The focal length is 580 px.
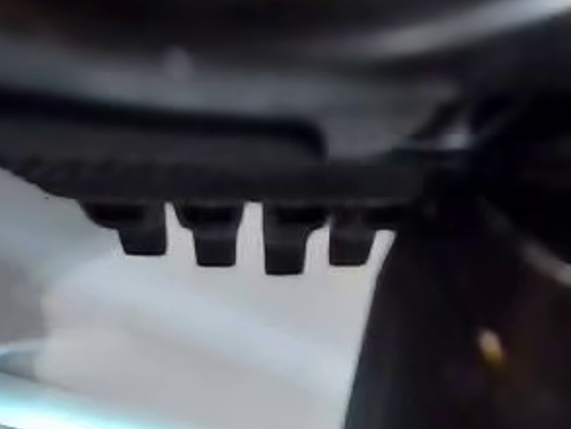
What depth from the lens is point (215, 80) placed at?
5.1 centimetres

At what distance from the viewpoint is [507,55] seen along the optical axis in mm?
57

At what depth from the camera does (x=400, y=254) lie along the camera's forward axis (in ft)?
0.223

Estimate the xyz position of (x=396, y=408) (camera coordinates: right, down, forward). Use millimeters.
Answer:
(13, 22, 65)

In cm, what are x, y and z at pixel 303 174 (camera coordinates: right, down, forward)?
(0.2, -0.4, 6.6)

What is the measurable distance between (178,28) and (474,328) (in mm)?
39

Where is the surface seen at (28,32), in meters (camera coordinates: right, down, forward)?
(-0.018, -0.012, 0.043)

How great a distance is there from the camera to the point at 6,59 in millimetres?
44

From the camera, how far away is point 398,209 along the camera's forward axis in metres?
0.070

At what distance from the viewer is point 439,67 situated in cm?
5.7

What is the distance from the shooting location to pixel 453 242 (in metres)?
0.064

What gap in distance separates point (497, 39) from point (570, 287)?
23 mm

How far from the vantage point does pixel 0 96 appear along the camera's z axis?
0.150 feet

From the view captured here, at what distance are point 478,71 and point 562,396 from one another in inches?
1.21

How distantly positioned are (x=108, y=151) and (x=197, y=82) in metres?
0.010

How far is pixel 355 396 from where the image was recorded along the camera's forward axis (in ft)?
0.230
